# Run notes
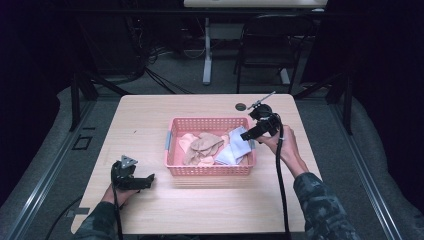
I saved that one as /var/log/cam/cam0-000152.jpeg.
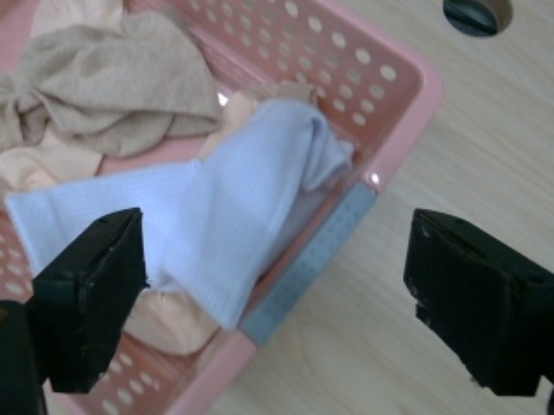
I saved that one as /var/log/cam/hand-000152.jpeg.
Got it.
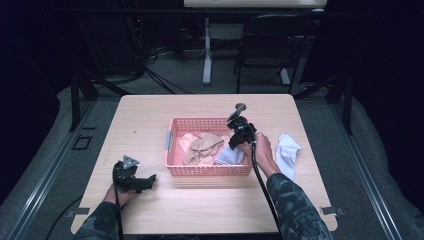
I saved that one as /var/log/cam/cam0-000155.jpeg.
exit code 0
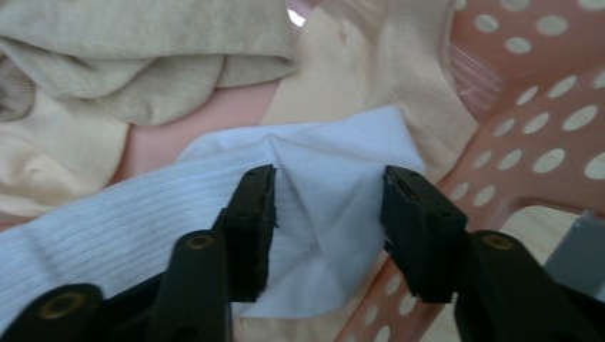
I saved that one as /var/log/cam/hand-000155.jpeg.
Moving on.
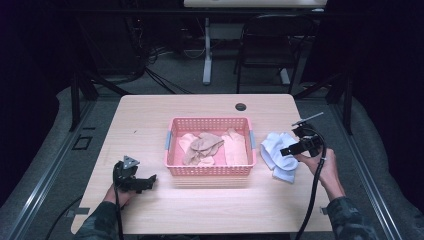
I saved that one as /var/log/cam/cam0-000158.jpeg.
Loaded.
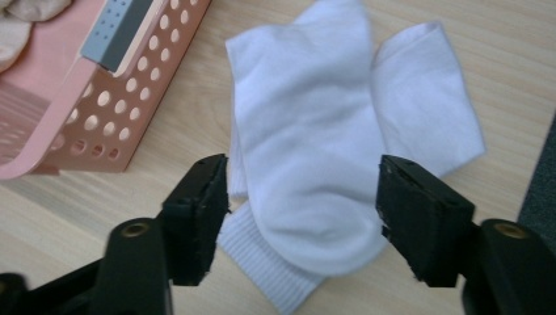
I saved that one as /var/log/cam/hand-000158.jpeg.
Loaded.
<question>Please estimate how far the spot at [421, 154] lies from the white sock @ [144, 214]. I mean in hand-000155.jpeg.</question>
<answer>Going straight from the spot at [421, 154] to the white sock @ [144, 214] covers 11.3 cm.</answer>
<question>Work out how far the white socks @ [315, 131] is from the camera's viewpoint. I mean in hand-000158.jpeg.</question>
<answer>The white socks @ [315, 131] sits 18.5 cm from the camera.</answer>
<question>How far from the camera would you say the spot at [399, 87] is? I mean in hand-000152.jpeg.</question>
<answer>The range from the camera to the spot at [399, 87] is 19.4 cm.</answer>
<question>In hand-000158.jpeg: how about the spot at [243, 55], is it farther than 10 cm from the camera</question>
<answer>Yes</answer>
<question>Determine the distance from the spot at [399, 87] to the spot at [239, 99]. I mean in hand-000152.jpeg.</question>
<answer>The vector from the spot at [399, 87] to the spot at [239, 99] has a length of 10.5 cm.</answer>
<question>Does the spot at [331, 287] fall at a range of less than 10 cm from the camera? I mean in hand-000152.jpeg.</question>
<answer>No</answer>
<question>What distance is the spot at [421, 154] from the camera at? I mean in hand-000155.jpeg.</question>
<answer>The range from the camera to the spot at [421, 154] is 13.5 cm.</answer>
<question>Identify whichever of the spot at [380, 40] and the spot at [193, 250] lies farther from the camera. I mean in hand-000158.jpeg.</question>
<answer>Checking the spot at [380, 40] against the spot at [193, 250], the farther from the camera turns out to be the spot at [380, 40].</answer>
